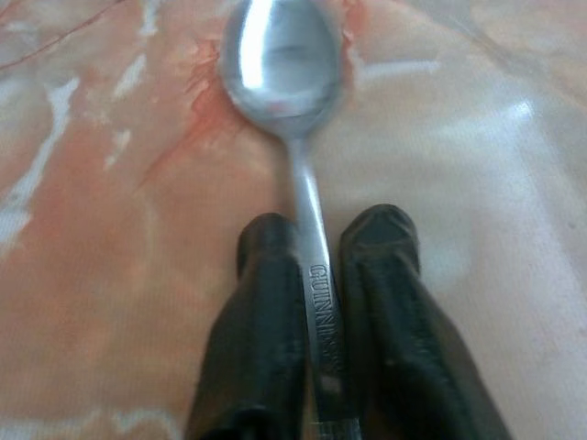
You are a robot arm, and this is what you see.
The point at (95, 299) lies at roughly 10.8 centimeters from the camera.
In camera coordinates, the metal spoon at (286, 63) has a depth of 13.5 centimeters.
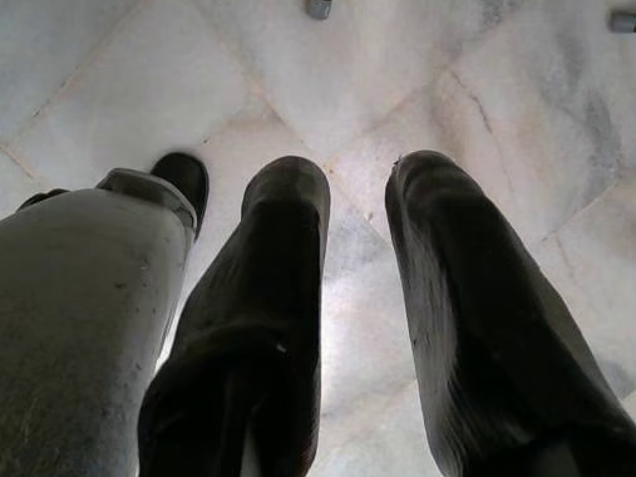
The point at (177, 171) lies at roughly 58.5 centimeters from the camera.
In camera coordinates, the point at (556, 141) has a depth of 69.2 centimeters.
